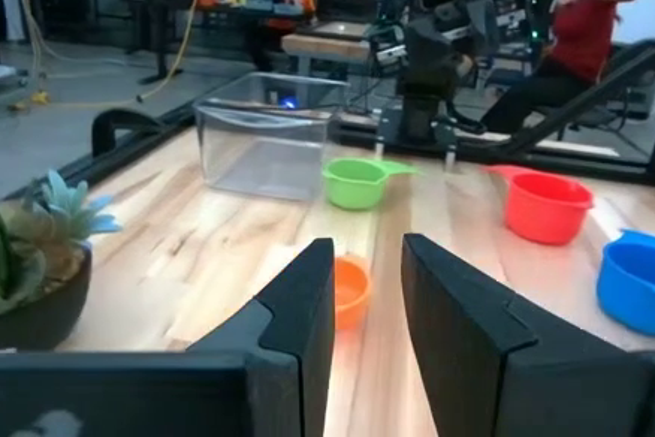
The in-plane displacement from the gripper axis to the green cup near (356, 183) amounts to 2.7 centimeters right and 13.8 centimeters down.
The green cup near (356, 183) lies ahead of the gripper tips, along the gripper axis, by 40.3 centimeters.
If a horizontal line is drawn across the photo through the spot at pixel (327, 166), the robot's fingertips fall below it.
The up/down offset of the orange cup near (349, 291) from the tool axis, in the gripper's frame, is 16.5 centimeters down.
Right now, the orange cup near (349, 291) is 28.8 centimeters from the gripper tips.
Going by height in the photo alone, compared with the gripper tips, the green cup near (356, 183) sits higher.
